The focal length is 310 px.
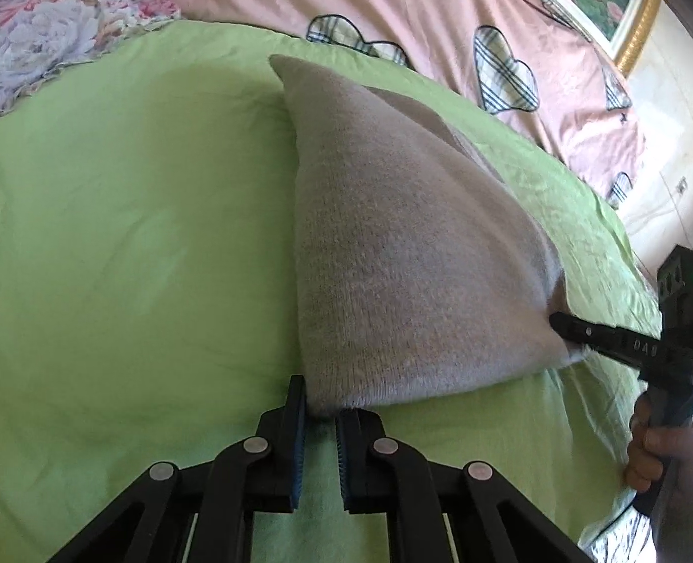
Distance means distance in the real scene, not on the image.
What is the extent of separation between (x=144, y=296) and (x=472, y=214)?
0.175 meters

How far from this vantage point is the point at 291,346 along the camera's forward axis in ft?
0.422

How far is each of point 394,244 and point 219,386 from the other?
0.091 m

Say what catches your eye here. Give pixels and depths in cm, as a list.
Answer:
- bed (101, 246): 11.7 cm
- garment (405, 272): 12.6 cm

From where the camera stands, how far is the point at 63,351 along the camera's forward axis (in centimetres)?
8.3

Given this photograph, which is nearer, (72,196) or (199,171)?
(72,196)

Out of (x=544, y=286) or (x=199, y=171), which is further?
(x=544, y=286)

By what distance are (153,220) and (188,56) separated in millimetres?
307

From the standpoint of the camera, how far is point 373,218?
13.2 centimetres

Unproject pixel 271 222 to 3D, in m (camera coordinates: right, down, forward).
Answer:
(-0.041, -0.034, 0.168)

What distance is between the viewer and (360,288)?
0.118 metres

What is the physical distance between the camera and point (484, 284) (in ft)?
0.487

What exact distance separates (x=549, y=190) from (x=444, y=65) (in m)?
0.313

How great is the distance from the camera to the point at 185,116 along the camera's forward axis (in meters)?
0.207

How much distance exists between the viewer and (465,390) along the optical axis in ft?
0.425

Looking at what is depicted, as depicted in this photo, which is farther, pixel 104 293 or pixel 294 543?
pixel 104 293

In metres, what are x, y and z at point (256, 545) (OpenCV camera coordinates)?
(-0.029, 0.090, 0.074)

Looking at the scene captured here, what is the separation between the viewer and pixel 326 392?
10.2 centimetres
